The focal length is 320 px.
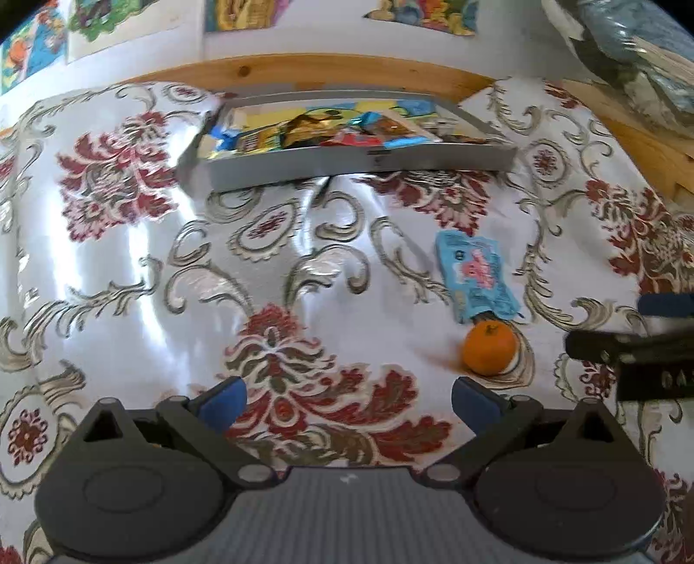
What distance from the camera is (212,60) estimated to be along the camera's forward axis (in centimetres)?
38.4

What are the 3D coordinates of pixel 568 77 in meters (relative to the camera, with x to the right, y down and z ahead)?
(0.515, -0.524, 0.480)

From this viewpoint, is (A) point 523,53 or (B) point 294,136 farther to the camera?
(A) point 523,53

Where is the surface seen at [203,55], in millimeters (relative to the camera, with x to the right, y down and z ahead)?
(-265, -444, 410)

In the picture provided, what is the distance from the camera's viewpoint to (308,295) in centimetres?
22.4

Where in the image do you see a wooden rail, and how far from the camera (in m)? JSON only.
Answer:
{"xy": [325, 71], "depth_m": 0.433}

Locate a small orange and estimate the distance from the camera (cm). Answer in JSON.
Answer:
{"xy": [490, 347], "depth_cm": 18.8}

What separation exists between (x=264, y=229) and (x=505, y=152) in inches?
11.41

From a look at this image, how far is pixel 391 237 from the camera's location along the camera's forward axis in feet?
0.838

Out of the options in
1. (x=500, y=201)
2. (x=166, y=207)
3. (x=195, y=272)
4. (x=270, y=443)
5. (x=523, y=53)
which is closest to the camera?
(x=270, y=443)

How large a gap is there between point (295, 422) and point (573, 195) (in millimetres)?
363

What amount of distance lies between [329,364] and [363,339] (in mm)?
31

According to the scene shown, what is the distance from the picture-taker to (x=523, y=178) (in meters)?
0.323

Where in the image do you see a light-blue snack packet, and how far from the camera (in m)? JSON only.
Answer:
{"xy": [475, 277], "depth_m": 0.250}

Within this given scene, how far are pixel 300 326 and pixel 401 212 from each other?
0.141 metres

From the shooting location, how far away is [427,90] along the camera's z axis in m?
0.475

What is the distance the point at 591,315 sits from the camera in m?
0.212

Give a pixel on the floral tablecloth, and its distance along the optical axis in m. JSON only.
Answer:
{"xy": [130, 282], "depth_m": 0.208}

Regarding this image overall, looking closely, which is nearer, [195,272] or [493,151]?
[195,272]

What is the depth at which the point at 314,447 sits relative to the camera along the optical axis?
15.3cm

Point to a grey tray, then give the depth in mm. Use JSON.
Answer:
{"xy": [359, 167], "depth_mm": 304}

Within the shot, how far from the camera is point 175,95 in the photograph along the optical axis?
32.0cm
